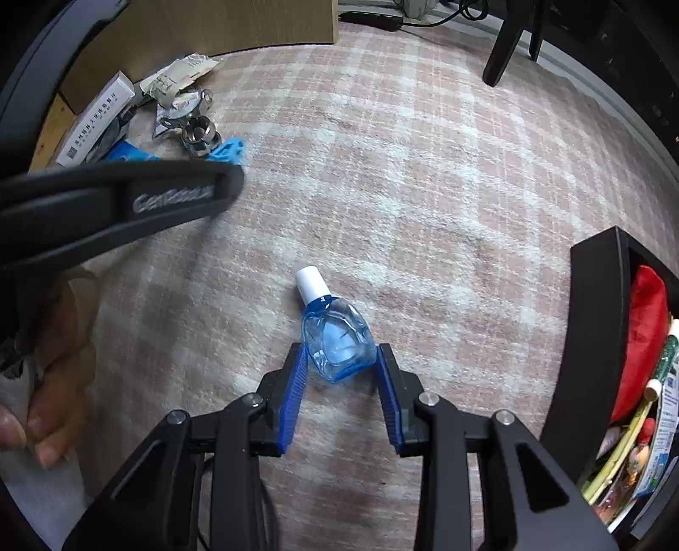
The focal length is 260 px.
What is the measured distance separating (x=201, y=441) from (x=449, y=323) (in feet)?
0.405

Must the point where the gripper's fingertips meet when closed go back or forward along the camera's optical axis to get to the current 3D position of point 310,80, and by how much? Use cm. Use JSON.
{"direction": "forward", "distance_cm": 3.6}

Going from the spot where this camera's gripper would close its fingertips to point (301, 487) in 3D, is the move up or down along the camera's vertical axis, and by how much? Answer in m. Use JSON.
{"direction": "down", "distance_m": 0.084}

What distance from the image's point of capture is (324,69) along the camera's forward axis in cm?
16.7

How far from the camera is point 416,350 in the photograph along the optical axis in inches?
4.98

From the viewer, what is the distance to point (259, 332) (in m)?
0.133

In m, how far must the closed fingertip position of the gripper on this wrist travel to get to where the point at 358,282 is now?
0.038

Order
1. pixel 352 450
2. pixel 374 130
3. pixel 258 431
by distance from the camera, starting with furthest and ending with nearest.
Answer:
pixel 374 130 → pixel 352 450 → pixel 258 431

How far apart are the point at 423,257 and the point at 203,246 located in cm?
13.0

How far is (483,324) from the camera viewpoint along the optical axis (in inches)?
4.95

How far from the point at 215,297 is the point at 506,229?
0.179 metres

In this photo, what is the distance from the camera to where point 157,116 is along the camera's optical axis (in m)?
0.163

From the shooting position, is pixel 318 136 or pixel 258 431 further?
pixel 318 136

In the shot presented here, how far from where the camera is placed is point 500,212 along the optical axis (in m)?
0.135

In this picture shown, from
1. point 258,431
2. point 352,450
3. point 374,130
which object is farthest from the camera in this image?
point 374,130

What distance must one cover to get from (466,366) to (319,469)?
9.9cm

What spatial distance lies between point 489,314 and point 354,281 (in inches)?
3.05

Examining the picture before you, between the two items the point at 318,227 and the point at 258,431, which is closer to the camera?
the point at 258,431

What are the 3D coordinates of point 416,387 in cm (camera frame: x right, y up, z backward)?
(2.8, -3.8, -8.6)

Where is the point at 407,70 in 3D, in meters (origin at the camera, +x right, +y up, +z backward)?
(0.059, 0.181, -0.162)

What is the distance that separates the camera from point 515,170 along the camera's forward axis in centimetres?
13.9

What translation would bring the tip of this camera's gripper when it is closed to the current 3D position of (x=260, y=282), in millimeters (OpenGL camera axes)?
(-44, 36, -9)

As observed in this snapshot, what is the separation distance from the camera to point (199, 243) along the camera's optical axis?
145 millimetres

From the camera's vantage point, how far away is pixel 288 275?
13.8 centimetres

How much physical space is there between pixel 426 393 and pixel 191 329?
131mm

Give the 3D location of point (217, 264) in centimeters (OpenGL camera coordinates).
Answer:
(-7.2, 1.0, -14.2)

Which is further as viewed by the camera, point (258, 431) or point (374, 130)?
point (374, 130)
